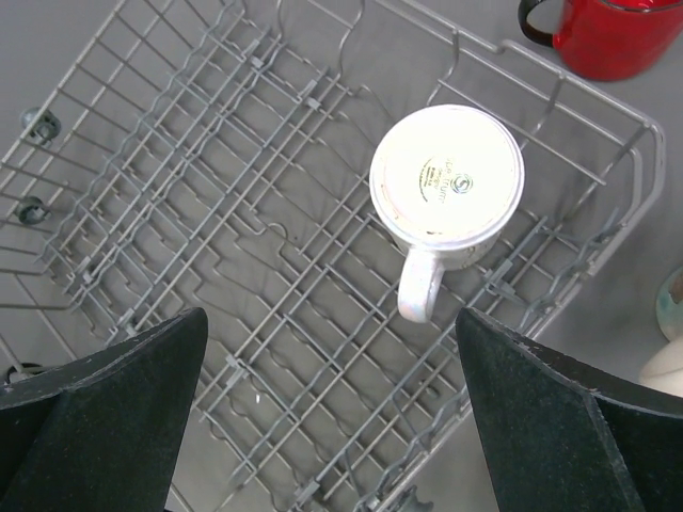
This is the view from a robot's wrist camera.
Centering the tool tip on the red mug at (614,38) calls for a sideways translation of 19.6 cm right.
From the viewpoint of this photo, the cream mug at (447,176) is 23.6 cm away.
The side of the gripper that the cream mug at (447,176) is on is the right.
The fingertips would draw even with the red mug at (614,38) after a forward move of 22.4 cm.
